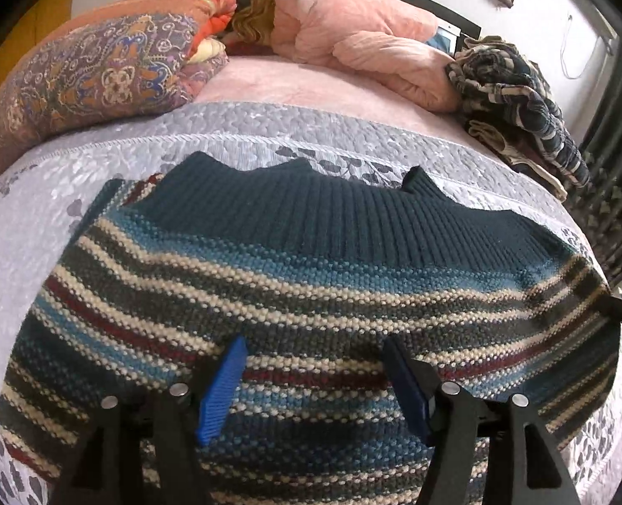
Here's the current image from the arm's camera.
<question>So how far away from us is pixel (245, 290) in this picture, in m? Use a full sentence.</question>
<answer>In camera coordinates, pixel (245, 290) has a depth of 0.130 m.</answer>
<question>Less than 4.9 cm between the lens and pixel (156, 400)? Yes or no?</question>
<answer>no</answer>
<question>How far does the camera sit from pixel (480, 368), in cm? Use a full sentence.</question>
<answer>From where the picture was taken, pixel (480, 368) is about 11.7 cm away.</answer>
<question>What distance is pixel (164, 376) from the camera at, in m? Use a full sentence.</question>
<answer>In this image, the depth of pixel (164, 376) is roughly 0.096 m.</answer>
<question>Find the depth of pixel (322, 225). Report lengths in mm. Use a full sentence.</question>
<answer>Pixel (322, 225) is at a depth of 171 mm.</answer>
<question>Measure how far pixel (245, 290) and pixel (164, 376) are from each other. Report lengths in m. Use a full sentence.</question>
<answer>A straight line from pixel (245, 290) to pixel (164, 376) would be 0.062 m long.</answer>
